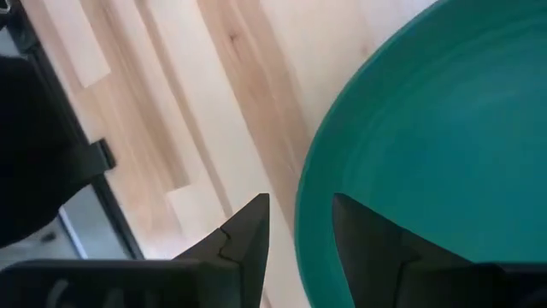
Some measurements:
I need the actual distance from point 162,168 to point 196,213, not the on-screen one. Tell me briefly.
The segment joining point 162,168 and point 196,213 has a length of 4.5 cm.
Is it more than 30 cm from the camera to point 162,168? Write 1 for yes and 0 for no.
0
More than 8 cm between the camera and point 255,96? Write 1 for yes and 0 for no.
1
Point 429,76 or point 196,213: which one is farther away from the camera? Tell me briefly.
Comparing how far point 429,76 and point 196,213 are from the camera, the farther is point 196,213.
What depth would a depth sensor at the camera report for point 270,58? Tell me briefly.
In this image, the depth of point 270,58 is roughly 17.4 cm.
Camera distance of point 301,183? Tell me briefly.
The z-distance from the camera to point 301,183 is 14.8 cm.
